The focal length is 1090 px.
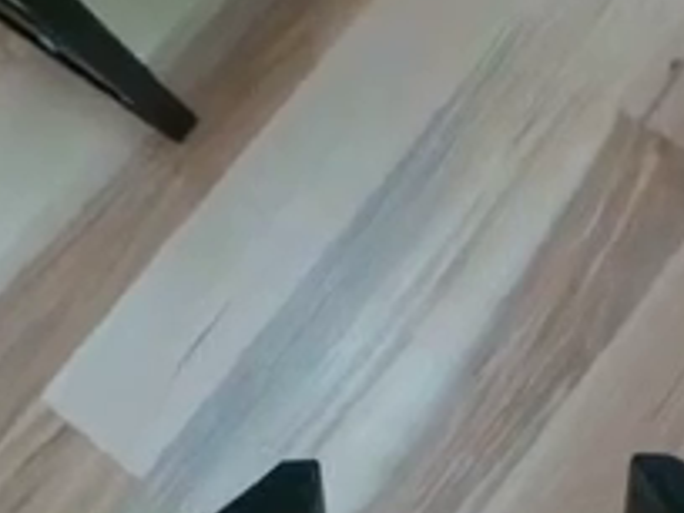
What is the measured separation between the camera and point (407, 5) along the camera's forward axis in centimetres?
37.4

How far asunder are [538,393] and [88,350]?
0.467ft

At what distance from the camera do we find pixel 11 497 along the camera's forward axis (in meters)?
0.335

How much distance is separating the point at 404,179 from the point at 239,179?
54 millimetres

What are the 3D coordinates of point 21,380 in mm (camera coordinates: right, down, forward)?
(-102, 40, 347)

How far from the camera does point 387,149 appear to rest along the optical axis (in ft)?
1.173

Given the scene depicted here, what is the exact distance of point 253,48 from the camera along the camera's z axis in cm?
37.6

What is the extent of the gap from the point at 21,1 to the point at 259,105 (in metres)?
0.113

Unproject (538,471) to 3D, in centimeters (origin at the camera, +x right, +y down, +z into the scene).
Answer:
(5.8, 6.4, 31.7)

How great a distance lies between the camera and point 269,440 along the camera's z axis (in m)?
0.331

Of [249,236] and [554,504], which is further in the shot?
[249,236]

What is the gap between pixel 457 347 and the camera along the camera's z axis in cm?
33.3

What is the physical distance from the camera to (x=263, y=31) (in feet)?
1.240

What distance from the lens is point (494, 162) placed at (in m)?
0.351

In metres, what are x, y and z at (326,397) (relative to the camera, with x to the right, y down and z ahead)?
(-0.005, 0.044, 0.333)

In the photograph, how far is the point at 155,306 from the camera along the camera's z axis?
0.350 m

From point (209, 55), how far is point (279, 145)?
0.043 meters

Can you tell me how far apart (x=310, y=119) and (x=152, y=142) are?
5.4 centimetres

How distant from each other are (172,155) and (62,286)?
0.185 feet
